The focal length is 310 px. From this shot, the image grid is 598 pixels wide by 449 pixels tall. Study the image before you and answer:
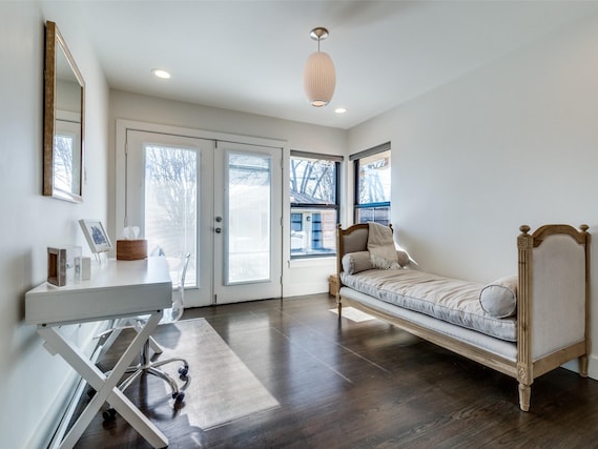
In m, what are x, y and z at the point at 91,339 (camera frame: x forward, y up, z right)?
(2.24, -0.83, -1.49)

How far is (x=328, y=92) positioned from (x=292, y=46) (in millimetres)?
664

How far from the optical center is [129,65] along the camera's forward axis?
110 inches

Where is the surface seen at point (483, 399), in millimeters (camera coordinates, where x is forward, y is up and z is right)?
(1778, -1001, 1062)

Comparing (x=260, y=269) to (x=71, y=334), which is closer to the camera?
(x=71, y=334)

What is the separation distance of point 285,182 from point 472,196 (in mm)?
2218

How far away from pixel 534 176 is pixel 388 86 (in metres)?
1.58

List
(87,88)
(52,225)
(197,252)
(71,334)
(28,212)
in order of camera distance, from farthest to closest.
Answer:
(197,252) > (87,88) > (71,334) > (52,225) > (28,212)

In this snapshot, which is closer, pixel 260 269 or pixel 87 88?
pixel 87 88

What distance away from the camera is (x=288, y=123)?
13.8 ft

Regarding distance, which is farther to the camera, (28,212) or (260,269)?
(260,269)

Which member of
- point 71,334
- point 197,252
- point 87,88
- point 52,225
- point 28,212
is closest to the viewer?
point 28,212

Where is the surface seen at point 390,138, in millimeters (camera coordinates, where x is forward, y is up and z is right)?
(3797, 1055, 1120)

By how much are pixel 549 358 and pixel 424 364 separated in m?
0.74

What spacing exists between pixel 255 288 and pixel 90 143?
7.84 feet

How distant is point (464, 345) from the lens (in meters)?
2.02

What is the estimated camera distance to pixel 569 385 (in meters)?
1.93

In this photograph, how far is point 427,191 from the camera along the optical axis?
3.30 m

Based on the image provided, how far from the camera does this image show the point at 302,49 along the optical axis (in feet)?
8.16

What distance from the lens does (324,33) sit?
223cm

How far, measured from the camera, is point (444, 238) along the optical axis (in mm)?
3115

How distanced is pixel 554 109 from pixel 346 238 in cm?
200

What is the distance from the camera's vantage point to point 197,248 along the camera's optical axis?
361 centimetres
